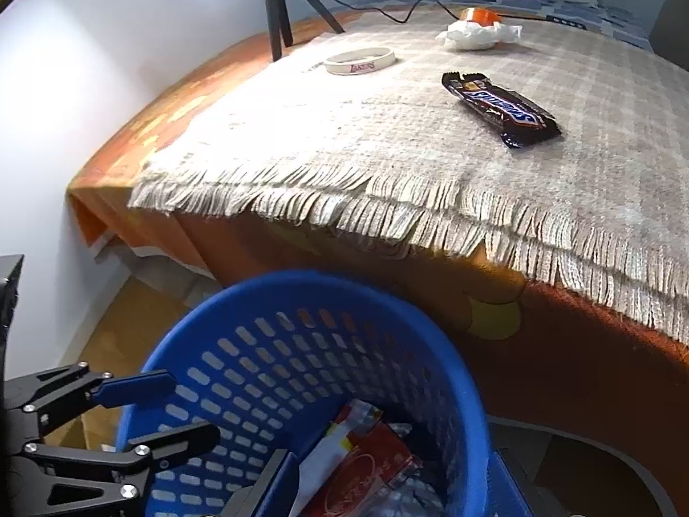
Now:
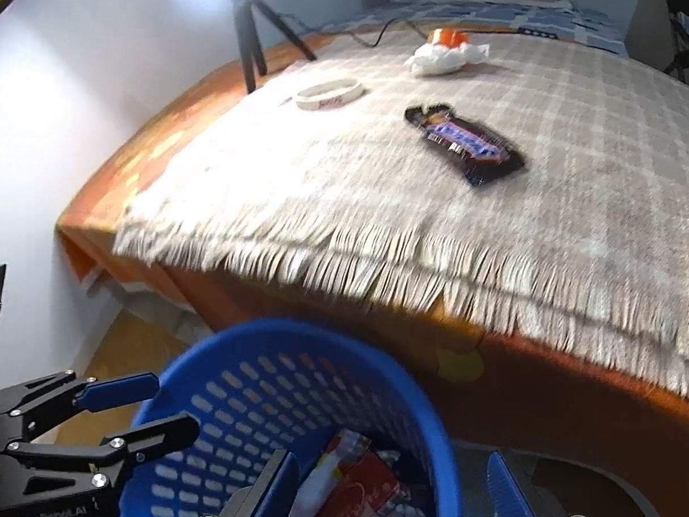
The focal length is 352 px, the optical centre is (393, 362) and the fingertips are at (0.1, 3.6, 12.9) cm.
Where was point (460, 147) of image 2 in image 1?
[499, 111]
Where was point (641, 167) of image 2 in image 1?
[670, 150]
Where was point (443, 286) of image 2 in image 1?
[484, 235]
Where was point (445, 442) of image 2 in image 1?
[475, 400]
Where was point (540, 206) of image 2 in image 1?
[576, 172]
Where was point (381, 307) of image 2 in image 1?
[420, 250]
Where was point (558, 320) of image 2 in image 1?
[598, 277]
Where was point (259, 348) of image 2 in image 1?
[276, 303]
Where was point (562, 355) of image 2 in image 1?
[602, 310]
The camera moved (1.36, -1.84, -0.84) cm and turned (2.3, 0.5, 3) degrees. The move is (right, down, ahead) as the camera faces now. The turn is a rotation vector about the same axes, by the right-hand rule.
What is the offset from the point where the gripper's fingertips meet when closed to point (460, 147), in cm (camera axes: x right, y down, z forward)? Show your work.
In image 1: (499, 111)
Lens distortion: too large to triangulate
Depth ≈ 18.0 cm
Right of the camera ≈ 4.1 cm
Down from the camera ≈ -12.9 cm
From the fingertips = (right, down, depth) - fingertips = (4.1, -12.9, 18.0) - (0.1, 3.6, 12.9) = (4.0, -16.5, 5.1) cm
Between the fingers? no
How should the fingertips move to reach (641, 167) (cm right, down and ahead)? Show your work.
In image 1: (670, 150)
Lens distortion: too large to triangulate
Depth ≈ 17.2 cm
Right of the camera ≈ 17.5 cm
Down from the camera ≈ -13.7 cm
From the fingertips = (right, down, depth) - fingertips = (17.5, -13.7, 17.2) - (0.1, 3.6, 12.9) = (17.4, -17.3, 4.3) cm
Between the fingers? no
